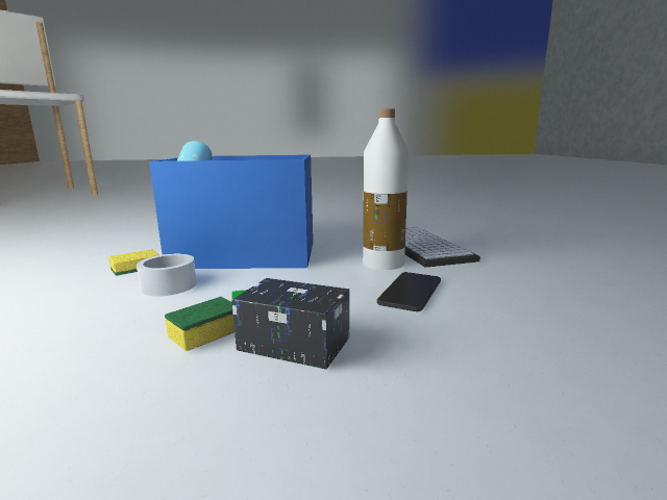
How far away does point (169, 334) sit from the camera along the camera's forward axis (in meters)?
0.537

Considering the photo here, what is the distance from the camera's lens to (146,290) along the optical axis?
69.0cm

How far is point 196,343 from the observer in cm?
51.6

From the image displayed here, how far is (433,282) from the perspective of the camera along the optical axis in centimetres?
71.1

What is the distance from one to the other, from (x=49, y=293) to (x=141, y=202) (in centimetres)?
106.5

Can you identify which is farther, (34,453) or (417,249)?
(417,249)

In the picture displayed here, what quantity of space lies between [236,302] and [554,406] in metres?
0.366

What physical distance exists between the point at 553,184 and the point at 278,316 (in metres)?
2.069

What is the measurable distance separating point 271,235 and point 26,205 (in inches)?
56.24

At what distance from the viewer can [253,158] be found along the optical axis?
95.4 centimetres

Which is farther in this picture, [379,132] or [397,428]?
[379,132]

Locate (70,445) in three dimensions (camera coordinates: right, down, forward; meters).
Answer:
(-0.236, 0.175, 0.356)

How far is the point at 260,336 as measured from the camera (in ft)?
1.606

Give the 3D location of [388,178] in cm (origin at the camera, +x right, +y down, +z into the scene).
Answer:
(10.4, -13.6, 75.6)

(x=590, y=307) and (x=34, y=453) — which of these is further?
(x=590, y=307)

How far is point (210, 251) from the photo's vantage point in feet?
2.683

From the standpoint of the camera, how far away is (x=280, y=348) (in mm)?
482
